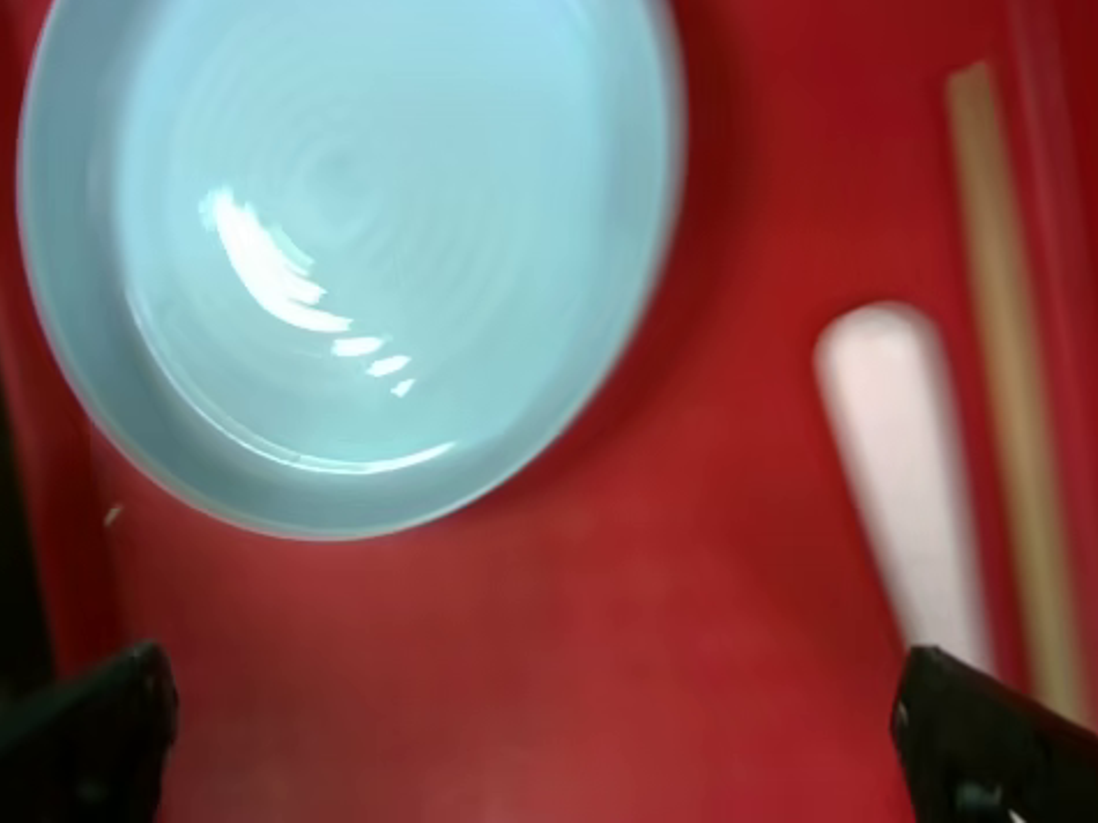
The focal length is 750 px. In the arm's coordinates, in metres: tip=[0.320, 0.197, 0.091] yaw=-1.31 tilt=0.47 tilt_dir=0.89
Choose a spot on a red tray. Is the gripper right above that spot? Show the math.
Red tray: pixel (588, 595)
Going straight down, the gripper lands at: (646, 523)
Offset right in the image ~ -0.015 m
Offset up in the image ~ -0.021 m
Image right, in the arm's axes = (cos(yaw), sin(yaw)) = (cos(-1.31), sin(-1.31)) = (0.258, -0.966)
Image up, in the arm's axes = (-sin(yaw), cos(yaw)) = (0.966, 0.258)
Move = offset right * image right + offset up * image up = -0.015 * (0.258, -0.966) + (-0.021) * (0.966, 0.258) = (-0.024, 0.009) m
Goal = tip + move = (0.320, 0.197) + (-0.024, 0.009) = (0.296, 0.206) m
Length of the move = sqrt((-0.024)**2 + 0.009**2) = 0.026 m
Lined up (within 0.02 m)? 0.026 >= 0.02, so no
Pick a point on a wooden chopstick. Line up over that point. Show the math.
Wooden chopstick: pixel (1015, 364)
Going straight down, the gripper lands at: (646, 523)
Offset right in the image ~ 0.081 m
Offset up in the image ~ 0.040 m
Image right, in the arm's axes = (cos(yaw), sin(yaw)) = (cos(-1.31), sin(-1.31)) = (0.258, -0.966)
Image up, in the arm's axes = (-sin(yaw), cos(yaw)) = (0.966, 0.258)
Move = offset right * image right + offset up * image up = 0.081 * (0.258, -0.966) + 0.040 * (0.966, 0.258) = (0.060, -0.068) m
Goal = tip + move = (0.320, 0.197) + (0.060, -0.068) = (0.380, 0.129) m
Length of the move = sqrt(0.060**2 + (-0.068)**2) = 0.091 m
Already lined up (within 0.02 m)? 0.091 >= 0.02, so no
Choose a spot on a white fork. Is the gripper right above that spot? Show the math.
White fork: pixel (909, 500)
Going straight down, the gripper lands at: (646, 523)
Offset right in the image ~ 0.060 m
Offset up in the image ~ 0.009 m
Image right, in the arm's axes = (cos(yaw), sin(yaw)) = (cos(-1.31), sin(-1.31)) = (0.258, -0.966)
Image up, in the arm's axes = (-sin(yaw), cos(yaw)) = (0.966, 0.258)
Move = offset right * image right + offset up * image up = 0.060 * (0.258, -0.966) + 0.009 * (0.966, 0.258) = (0.024, -0.056) m
Goal = tip + move = (0.320, 0.197) + (0.024, -0.056) = (0.344, 0.141) m
Length of the move = sqrt(0.024**2 + (-0.056)**2) = 0.061 m
Lined up (within 0.02 m)? 0.061 >= 0.02, so no
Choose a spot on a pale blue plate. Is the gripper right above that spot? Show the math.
Pale blue plate: pixel (352, 248)
Going straight down, the gripper lands at: (646, 523)
Offset right in the image ~ -0.081 m
Offset up in the image ~ 0.071 m
Image right, in the arm's axes = (cos(yaw), sin(yaw)) = (cos(-1.31), sin(-1.31)) = (0.258, -0.966)
Image up, in the arm's axes = (-sin(yaw), cos(yaw)) = (0.966, 0.258)
Move = offset right * image right + offset up * image up = -0.081 * (0.258, -0.966) + 0.071 * (0.966, 0.258) = (0.048, 0.097) m
Goal = tip + move = (0.320, 0.197) + (0.048, 0.097) = (0.368, 0.294) m
Length of the move = sqrt(0.048**2 + 0.097**2) = 0.108 m
Lined up (within 0.02 m)? 0.108 >= 0.02, so no
